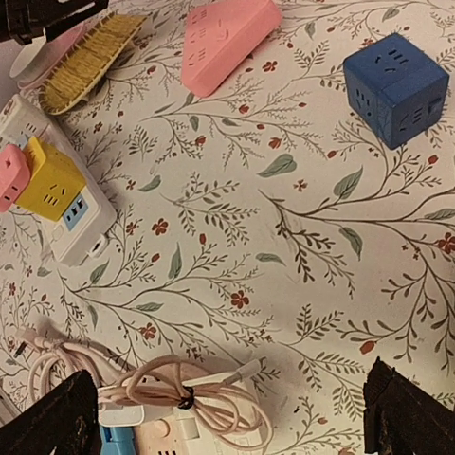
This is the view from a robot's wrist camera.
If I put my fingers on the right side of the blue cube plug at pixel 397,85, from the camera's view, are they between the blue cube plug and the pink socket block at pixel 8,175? No
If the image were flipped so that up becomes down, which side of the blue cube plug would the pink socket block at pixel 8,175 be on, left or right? Left
